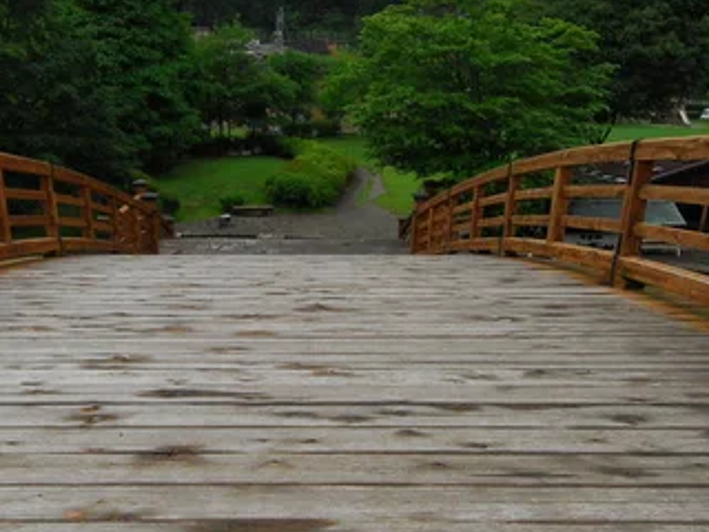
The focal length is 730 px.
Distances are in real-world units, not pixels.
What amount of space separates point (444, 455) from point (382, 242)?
53.8ft

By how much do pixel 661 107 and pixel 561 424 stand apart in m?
32.1

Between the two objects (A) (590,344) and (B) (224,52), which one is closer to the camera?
(A) (590,344)

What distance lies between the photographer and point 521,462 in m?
2.24

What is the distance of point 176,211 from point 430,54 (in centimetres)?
1748

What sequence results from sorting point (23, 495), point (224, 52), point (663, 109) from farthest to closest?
1. point (224, 52)
2. point (663, 109)
3. point (23, 495)

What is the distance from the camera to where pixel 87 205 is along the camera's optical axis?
8.67m

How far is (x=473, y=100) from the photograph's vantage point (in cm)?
1607

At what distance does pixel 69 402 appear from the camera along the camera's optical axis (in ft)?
8.50

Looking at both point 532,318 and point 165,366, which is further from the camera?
point 532,318

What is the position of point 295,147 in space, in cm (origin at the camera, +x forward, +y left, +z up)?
(4777, 394, 768)

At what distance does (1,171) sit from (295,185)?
26.7m

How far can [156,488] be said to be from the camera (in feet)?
6.48

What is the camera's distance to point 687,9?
28.7 m

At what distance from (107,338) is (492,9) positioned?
14.7 metres

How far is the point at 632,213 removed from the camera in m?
4.97

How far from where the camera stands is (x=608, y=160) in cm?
526

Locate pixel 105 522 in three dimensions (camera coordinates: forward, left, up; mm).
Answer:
(1798, 642, -659)

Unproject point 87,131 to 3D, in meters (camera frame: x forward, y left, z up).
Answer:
(23.37, 8.77, 4.38)

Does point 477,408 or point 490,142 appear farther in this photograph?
point 490,142

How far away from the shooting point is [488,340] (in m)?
3.62

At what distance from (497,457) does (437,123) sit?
1420 centimetres

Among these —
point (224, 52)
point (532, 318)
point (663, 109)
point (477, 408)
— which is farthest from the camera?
point (224, 52)
